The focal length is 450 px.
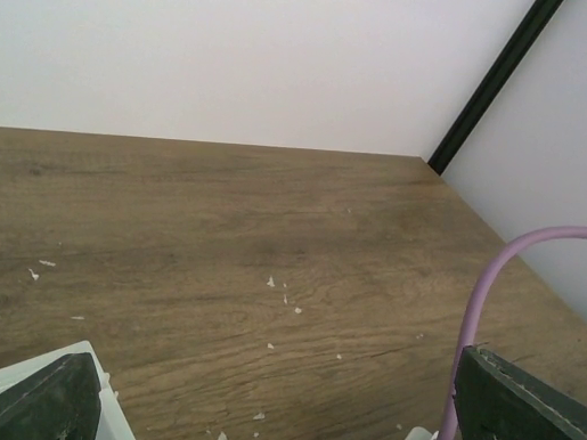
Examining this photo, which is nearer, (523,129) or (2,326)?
(2,326)

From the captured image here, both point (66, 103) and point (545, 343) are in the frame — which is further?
point (545, 343)

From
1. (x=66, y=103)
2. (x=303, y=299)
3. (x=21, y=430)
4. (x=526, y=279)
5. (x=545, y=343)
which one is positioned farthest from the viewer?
(x=526, y=279)

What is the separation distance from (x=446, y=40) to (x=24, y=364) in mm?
766

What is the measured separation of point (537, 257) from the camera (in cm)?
81.1

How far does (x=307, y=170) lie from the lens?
0.740 meters

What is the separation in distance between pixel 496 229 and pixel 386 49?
409 millimetres

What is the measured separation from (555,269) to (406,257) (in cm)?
31.8

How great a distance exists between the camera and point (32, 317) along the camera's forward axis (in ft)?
1.225

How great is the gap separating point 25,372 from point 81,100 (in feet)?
1.349

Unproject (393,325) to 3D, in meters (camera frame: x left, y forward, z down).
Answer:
(-0.118, 0.535, 0.125)

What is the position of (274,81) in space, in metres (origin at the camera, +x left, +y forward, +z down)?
(0.030, 0.677, -0.211)

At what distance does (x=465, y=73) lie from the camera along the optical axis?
84.3cm

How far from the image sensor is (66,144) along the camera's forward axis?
0.566 metres

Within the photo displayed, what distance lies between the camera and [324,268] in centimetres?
56.7

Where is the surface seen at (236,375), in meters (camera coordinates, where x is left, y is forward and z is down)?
(0.052, 0.408, 0.142)

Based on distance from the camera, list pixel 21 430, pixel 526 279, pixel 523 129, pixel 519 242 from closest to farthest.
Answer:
pixel 21 430 → pixel 519 242 → pixel 526 279 → pixel 523 129

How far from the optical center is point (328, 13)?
63.6 centimetres

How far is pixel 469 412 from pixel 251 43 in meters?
0.606

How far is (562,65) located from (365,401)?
2.225ft

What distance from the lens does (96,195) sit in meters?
0.514

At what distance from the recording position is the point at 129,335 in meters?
0.395

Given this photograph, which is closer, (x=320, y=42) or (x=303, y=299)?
(x=303, y=299)
